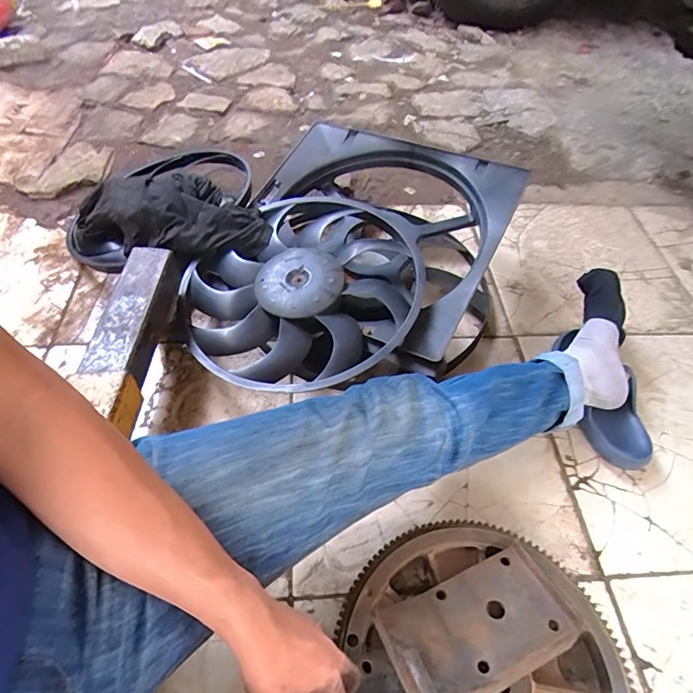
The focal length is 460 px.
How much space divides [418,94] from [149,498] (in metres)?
1.39

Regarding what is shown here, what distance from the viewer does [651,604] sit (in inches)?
22.52

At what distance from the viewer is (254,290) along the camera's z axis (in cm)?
75.3

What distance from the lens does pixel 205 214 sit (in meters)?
0.82

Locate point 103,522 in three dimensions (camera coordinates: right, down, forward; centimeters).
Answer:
(-16.6, 12.1, 31.2)

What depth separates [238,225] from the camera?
2.676ft

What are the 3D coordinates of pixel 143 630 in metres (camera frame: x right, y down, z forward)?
(-0.152, 0.212, 0.341)

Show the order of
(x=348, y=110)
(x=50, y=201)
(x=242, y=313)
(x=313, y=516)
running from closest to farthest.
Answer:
1. (x=313, y=516)
2. (x=242, y=313)
3. (x=50, y=201)
4. (x=348, y=110)

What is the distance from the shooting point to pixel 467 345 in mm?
847

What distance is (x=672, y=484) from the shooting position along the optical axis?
2.202 ft

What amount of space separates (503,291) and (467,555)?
1.776ft

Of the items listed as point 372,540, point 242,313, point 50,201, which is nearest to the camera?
point 372,540

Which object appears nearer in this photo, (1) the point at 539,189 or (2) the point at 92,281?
(2) the point at 92,281

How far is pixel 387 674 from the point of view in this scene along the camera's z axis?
476 millimetres

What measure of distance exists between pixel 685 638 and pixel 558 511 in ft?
0.61

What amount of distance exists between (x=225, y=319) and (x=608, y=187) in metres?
0.98

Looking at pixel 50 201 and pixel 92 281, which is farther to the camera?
pixel 50 201

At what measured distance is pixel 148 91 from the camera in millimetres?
1292

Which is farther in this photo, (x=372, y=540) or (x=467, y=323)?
(x=467, y=323)

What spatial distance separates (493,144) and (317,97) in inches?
21.19

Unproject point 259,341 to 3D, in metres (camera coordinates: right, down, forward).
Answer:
(-0.143, -0.009, 0.748)

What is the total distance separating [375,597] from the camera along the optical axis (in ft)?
1.74

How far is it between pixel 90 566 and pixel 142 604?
53mm
